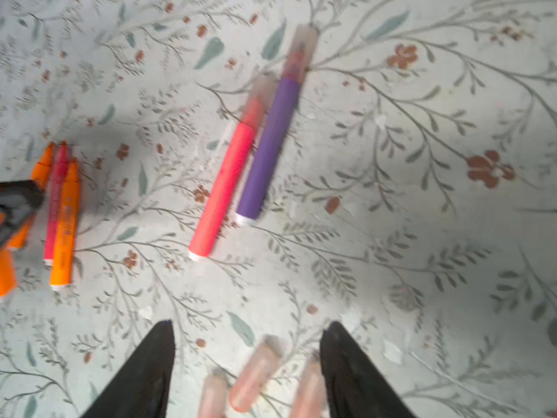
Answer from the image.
**Question:** Suppose a laser rangefinder on the camera measures both. Which reflection returns later, the pink pen near (62, 163) or the purple pen near (305, 40)?
**Answer:** the pink pen

**Question:** Cutting a strip off one side of this photo to lose the pink pen near (62, 163) but keep the purple pen near (305, 40), which side should I cut, right or left?
**Answer:** left

**Question:** Suppose the purple pen near (305, 40) were placed in the pink pen near (62, 163)'s spot. Would it appear larger in the camera image than it does now?
**Answer:** no

**Question:** Measuring how far the pink pen near (62, 163) is from the purple pen near (305, 40), with the tape's end hooked on the pink pen near (62, 163), which way does the tape run across the photo: left or right?
**Answer:** right

**Question:** Were the photo printed and hung upside down on a wall, which of the purple pen near (305, 40) or the pink pen near (62, 163) would be seen nearer the ceiling?
**Answer:** the pink pen

